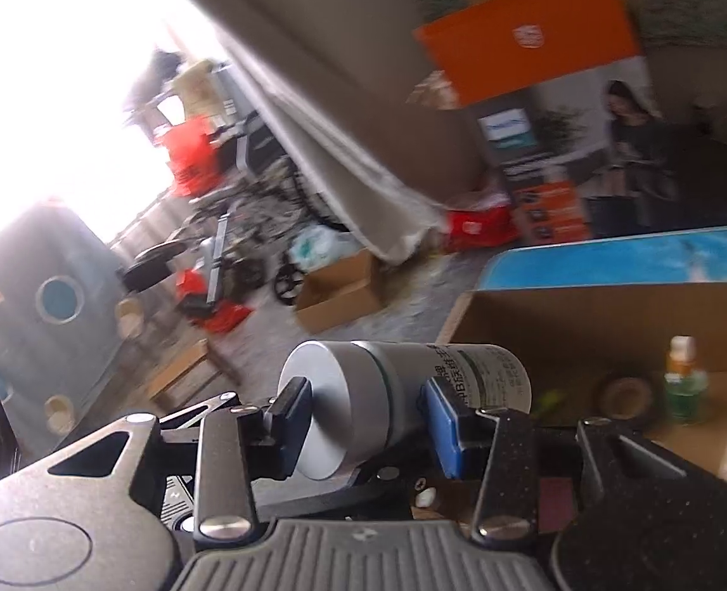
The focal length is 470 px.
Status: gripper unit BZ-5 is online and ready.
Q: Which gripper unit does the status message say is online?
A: The status message says gripper unit BZ-5 is online.
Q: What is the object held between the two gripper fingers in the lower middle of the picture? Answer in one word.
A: Bottle
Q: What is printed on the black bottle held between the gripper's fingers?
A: The bottle in the gripper is white, not black, and it has dark printed characters on it.
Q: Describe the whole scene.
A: A dark gripper holds up a container in a cluttered room, with an open cardboard box on the right holding a few small items. Behind it are a large orange and white printed panel showing a person, a hanging pale cloth, and a jumble of bags and other things on the floor. Bright light comes in at the upper left.
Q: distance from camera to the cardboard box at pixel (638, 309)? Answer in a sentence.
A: The camera is separated from the cardboard box at pixel (638, 309) by 34.1 centimetres.
